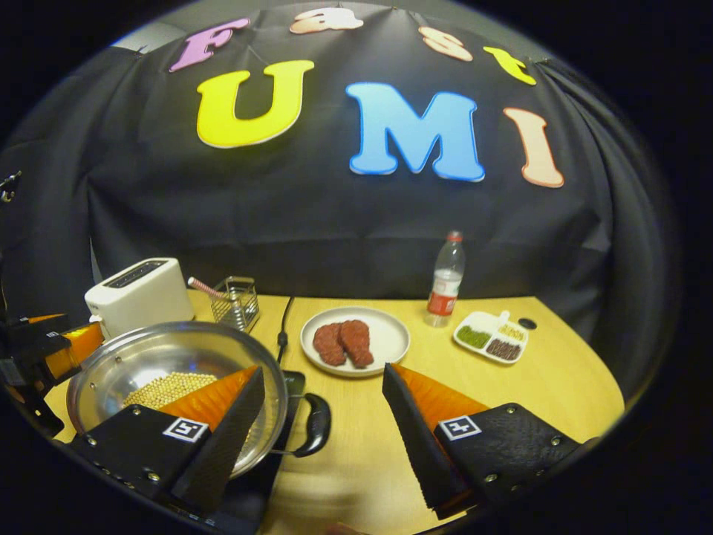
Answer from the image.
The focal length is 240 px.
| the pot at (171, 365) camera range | 23.1 centimeters |
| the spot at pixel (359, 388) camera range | 32.4 centimeters |
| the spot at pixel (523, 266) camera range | 56.8 centimeters |
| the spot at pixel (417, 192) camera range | 52.1 centimeters |
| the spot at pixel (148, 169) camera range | 42.8 centimeters |
